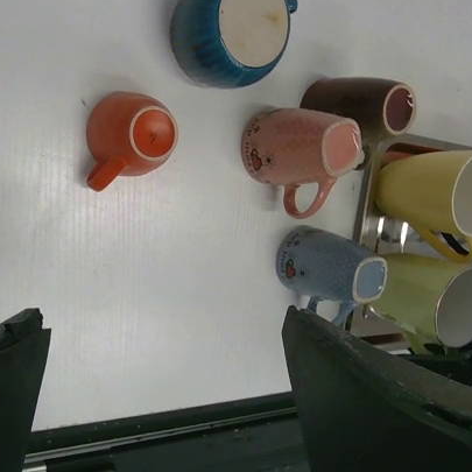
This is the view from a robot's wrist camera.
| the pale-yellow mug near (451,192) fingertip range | 378 mm |
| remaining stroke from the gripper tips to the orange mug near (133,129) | 186 mm |
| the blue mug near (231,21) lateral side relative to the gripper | right |
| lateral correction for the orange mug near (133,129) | left |
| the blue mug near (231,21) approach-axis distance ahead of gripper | 251 mm |
